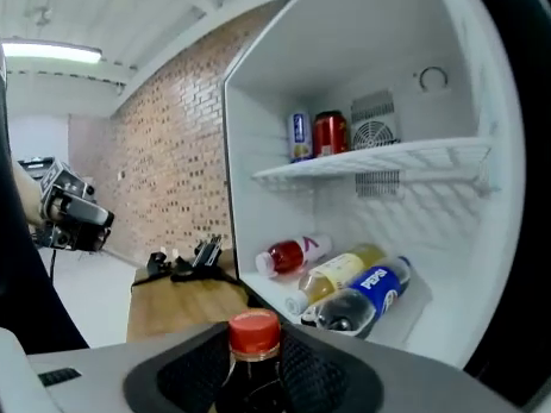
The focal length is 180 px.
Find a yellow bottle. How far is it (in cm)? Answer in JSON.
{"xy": [333, 275], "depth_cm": 23.0}
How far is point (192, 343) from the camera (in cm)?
8.1
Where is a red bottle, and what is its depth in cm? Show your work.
Location: (288, 256)
Endpoints: (290, 240), (298, 269)
Apparent size = sqrt((298 - 290)^2 + (269 - 240)^2) = 30 px
Physical size: about 6.1 cm
Distance = focal length * physical size / apparent size = 180 * 6.1 / 30 = 36.6 cm
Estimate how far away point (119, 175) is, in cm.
221.8
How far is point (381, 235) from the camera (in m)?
0.300
